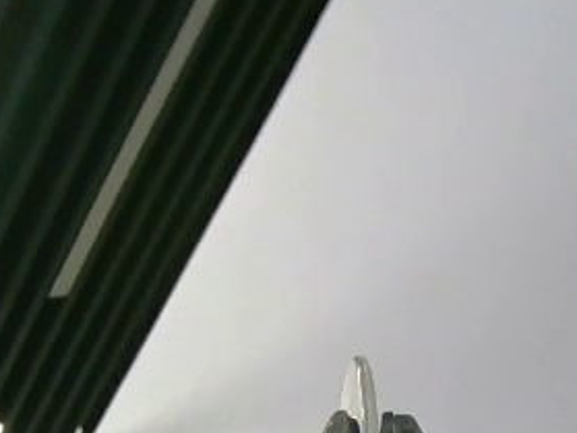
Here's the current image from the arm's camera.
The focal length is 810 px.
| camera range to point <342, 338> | 0.87 meters |
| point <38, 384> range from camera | 3.01 meters |
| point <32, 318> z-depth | 2.74 meters |
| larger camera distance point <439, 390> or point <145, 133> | point <145, 133> |
